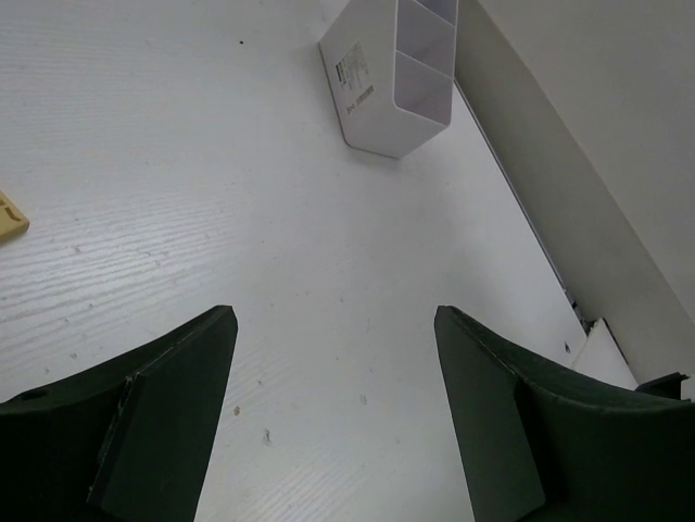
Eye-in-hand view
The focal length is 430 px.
Give the lateral move that would center the gripper on the tan eraser @ (13, 222). Answer in centimetres. A rough figure will do.

17 cm to the left.

